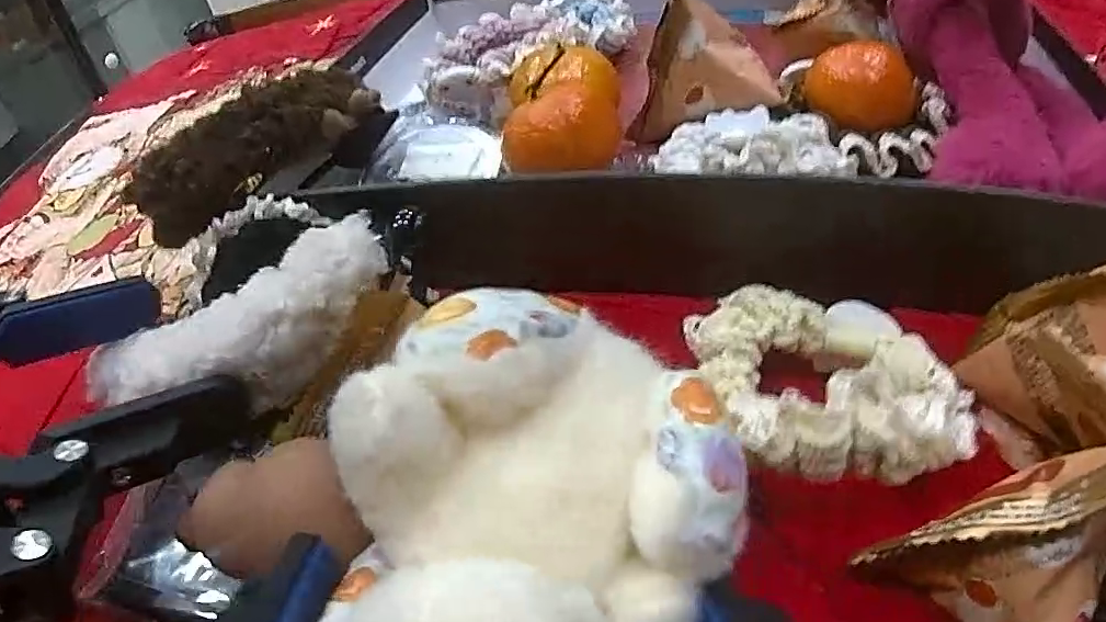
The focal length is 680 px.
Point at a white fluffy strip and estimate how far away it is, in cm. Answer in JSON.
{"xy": [272, 332], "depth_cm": 14.2}
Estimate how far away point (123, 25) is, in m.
1.730
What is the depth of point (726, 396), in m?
0.141
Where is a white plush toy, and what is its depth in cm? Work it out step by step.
Pixel: (521, 431)
Edges: (351, 376), (738, 549)
Span in the image = √((738 - 351)² + (549 - 376)²) = 424 px
True span ≈ 6.6 cm
Depth = focal length · true span / span in the image = 680 · 6.6 / 424 = 10.6 cm
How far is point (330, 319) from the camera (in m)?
0.143
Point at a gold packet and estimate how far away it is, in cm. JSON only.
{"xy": [1014, 565], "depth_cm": 8.6}
